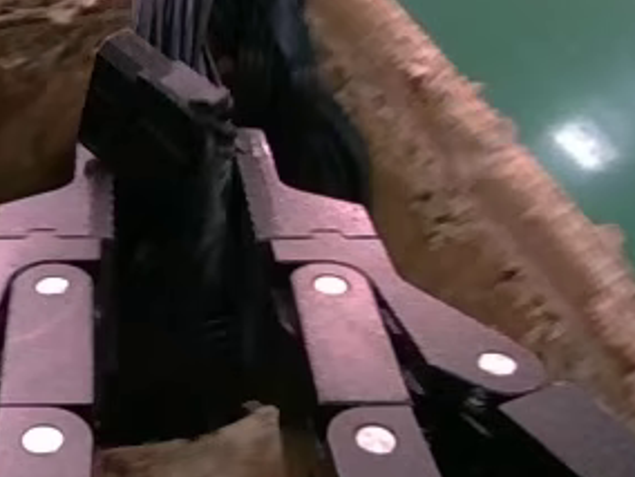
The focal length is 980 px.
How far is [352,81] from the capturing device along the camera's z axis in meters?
0.205

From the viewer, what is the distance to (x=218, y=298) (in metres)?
0.141

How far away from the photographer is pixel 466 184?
19.7 cm

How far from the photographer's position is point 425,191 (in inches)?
7.91
